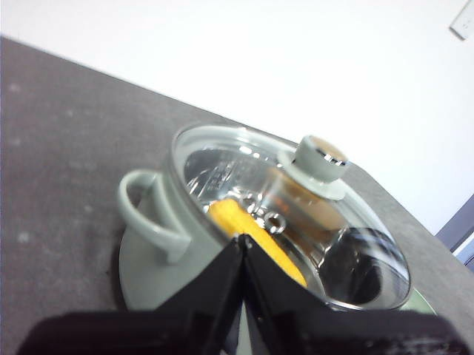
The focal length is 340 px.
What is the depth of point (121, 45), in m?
0.685
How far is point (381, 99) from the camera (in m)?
1.052
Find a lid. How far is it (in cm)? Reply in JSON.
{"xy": [351, 262], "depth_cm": 35.9}
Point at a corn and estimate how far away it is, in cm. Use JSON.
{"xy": [226, 212], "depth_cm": 33.5}
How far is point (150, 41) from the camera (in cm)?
70.5
